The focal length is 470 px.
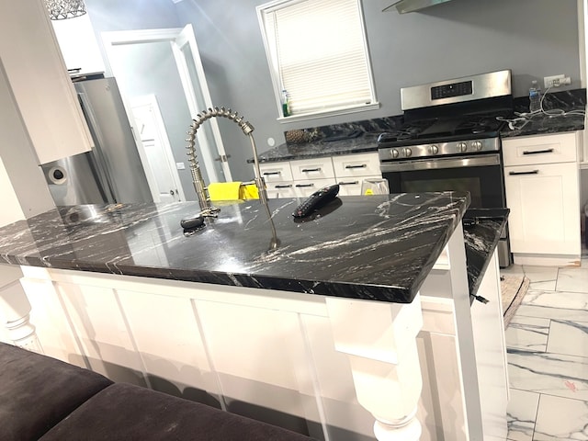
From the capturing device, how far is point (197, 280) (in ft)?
3.39

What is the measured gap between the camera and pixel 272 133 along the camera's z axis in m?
4.58

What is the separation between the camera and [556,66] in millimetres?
3225

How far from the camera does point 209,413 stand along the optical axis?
112cm

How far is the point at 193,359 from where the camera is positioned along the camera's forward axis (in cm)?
145

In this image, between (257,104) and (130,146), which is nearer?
(130,146)

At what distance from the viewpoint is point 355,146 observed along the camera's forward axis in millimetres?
3621

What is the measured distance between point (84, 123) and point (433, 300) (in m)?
2.34

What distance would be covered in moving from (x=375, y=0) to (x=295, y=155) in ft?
4.50

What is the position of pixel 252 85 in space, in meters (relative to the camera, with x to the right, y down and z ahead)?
(-0.40, -1.30, 4.50)

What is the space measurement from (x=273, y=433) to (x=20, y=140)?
1.79 metres

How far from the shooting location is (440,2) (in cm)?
314

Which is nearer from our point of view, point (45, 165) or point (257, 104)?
point (45, 165)

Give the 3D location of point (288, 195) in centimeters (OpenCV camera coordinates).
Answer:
(-5, -22, 402)

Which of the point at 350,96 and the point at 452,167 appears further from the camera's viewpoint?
the point at 350,96

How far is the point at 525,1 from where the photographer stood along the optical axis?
3193 mm

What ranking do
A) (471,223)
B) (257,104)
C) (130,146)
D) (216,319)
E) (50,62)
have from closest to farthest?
(216,319), (471,223), (50,62), (130,146), (257,104)

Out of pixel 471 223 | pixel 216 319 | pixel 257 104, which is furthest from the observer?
pixel 257 104

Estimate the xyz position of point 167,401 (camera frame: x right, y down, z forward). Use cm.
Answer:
(-32, 46, 118)

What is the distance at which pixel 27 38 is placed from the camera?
2.39m

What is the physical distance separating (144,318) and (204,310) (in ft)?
0.95

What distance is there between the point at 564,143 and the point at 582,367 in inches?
52.5

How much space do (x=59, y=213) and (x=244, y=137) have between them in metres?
2.91
